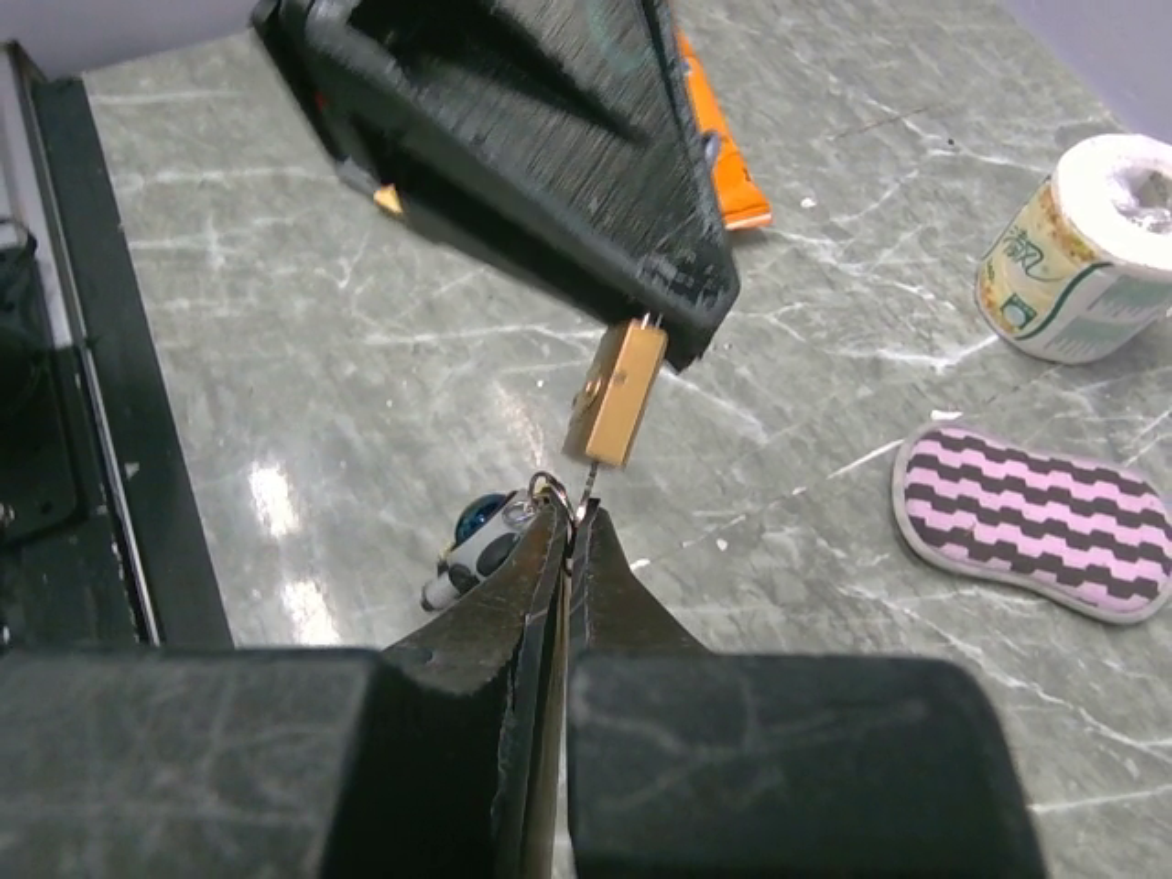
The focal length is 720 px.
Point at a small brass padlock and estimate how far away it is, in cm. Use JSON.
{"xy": [612, 398], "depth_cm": 12.9}
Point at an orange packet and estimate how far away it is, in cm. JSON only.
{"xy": [746, 209], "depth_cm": 47.0}
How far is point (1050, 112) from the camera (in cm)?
55.0
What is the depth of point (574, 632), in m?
0.084
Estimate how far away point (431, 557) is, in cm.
38.9
